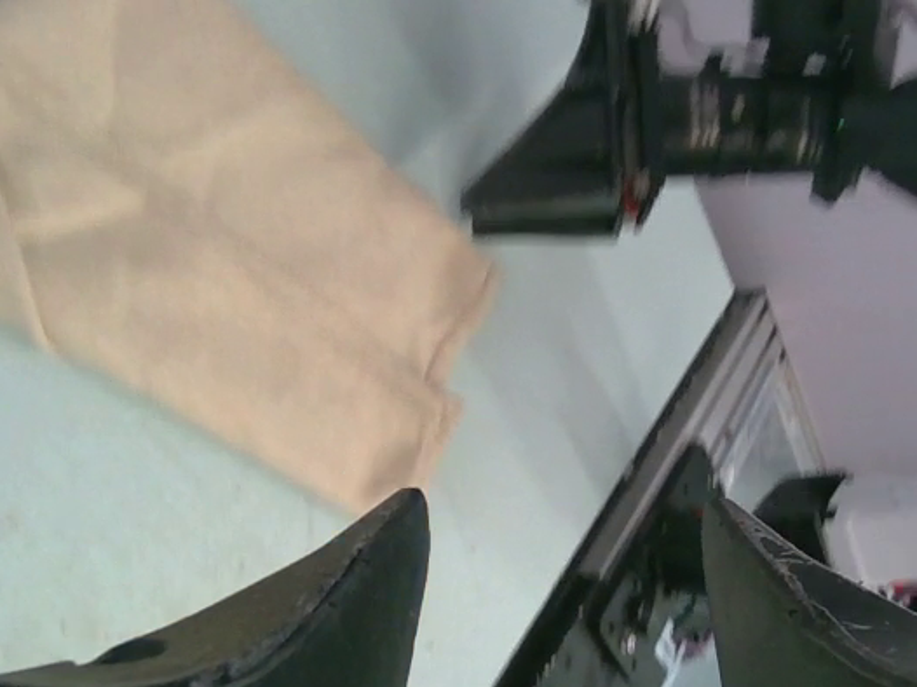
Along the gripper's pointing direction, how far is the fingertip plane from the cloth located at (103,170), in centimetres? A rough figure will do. 18 centimetres
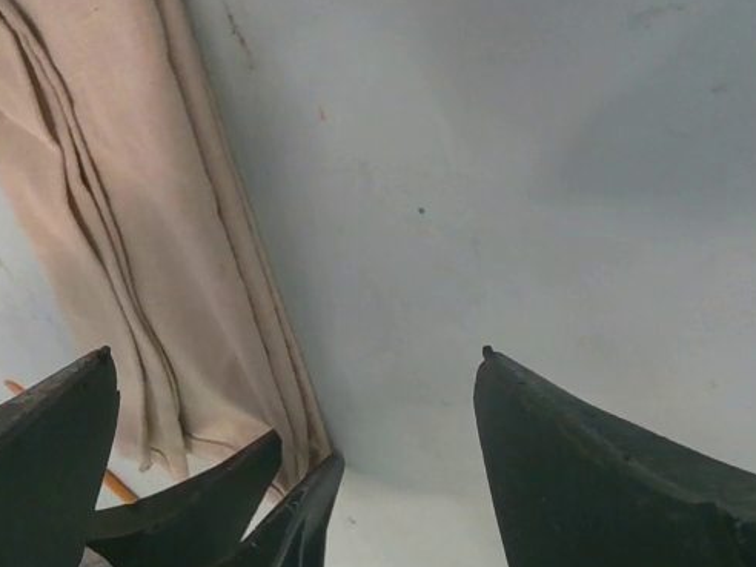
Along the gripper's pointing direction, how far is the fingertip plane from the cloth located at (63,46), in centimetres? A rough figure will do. 17 centimetres
